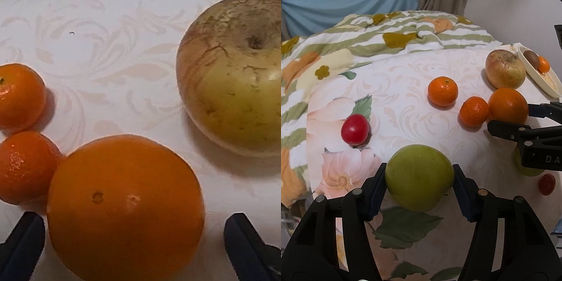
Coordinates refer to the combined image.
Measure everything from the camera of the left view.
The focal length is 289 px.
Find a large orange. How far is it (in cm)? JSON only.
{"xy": [125, 212], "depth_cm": 8.5}
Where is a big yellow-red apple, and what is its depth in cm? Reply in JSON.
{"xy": [258, 79], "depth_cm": 8.8}
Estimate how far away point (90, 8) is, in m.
0.190
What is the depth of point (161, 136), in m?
0.144
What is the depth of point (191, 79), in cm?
10.4
